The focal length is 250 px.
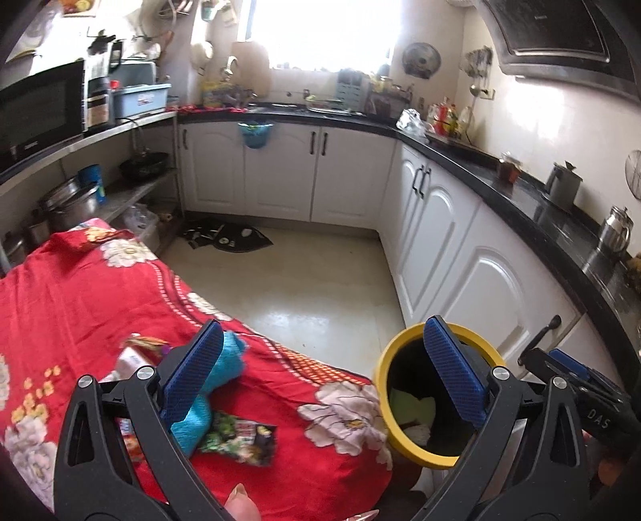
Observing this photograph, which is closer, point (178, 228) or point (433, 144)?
point (433, 144)

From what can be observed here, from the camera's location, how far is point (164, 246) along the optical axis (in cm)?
122.0

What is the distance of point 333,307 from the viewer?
1.12 meters

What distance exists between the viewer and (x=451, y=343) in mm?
85

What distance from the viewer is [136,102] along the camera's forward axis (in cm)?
77.1

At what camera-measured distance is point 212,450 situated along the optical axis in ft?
0.53

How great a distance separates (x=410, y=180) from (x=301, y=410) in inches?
40.65

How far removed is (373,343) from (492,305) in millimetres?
609

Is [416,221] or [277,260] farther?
[277,260]

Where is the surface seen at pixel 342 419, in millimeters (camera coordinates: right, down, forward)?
(23, 174, 220)

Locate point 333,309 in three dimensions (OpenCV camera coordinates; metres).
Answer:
(0.060, 0.249, 1.108)

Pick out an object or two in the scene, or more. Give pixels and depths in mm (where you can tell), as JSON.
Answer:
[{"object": "red floral cloth", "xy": [80, 288]}, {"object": "printed snack wrapper", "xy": [240, 435], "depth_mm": 180}]

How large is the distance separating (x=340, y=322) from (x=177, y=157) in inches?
51.48

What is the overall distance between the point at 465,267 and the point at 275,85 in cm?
171.3

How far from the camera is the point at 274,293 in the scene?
1146 mm

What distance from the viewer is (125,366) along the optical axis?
0.19m

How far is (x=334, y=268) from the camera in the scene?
1.34m
